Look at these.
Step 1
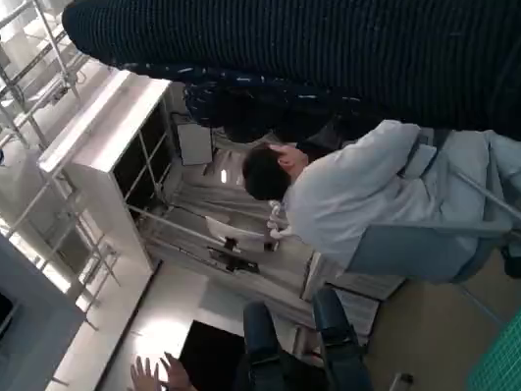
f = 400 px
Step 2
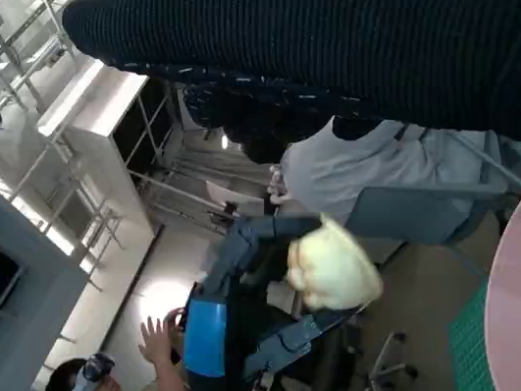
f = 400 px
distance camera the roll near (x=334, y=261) 21.4 centimeters
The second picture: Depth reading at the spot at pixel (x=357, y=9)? 7.6 centimeters
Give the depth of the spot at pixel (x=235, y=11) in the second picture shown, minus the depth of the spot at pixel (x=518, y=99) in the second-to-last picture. 2.6 centimeters
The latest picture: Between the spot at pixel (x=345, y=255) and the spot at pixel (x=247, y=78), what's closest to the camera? The spot at pixel (x=247, y=78)
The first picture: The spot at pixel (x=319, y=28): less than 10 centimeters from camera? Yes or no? Yes
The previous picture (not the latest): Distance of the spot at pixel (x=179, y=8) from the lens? 6.8 centimeters
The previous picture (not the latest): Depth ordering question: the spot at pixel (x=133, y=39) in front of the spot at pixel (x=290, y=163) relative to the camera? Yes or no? Yes
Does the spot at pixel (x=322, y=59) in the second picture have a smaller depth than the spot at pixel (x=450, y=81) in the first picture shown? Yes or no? No
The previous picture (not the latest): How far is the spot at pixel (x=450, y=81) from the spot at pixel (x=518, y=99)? 0.9 centimeters
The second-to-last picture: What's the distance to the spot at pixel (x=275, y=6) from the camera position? 6.1 centimeters
